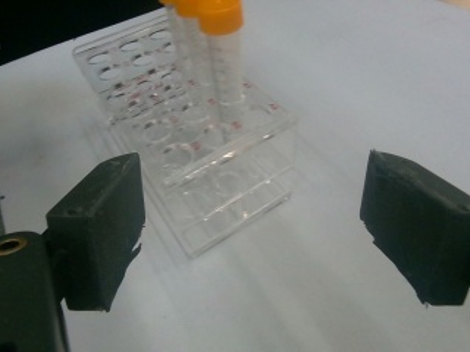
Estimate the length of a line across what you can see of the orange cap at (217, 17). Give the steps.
True size ~ 1.9 cm
Opposite edges: (199, 17), (241, 17)
Apparent size = 241 - 199 = 42 px
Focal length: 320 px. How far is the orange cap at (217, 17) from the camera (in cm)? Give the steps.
Depth = focal length * true size / apparent size = 320 * 1.9 / 42 = 14.5 cm
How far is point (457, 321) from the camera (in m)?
0.162
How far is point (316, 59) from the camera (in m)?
0.319
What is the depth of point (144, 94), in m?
0.195
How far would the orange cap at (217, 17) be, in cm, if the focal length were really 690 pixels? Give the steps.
Depth = focal length * true size / apparent size = 690 * 1.9 / 42 = 31.2 cm
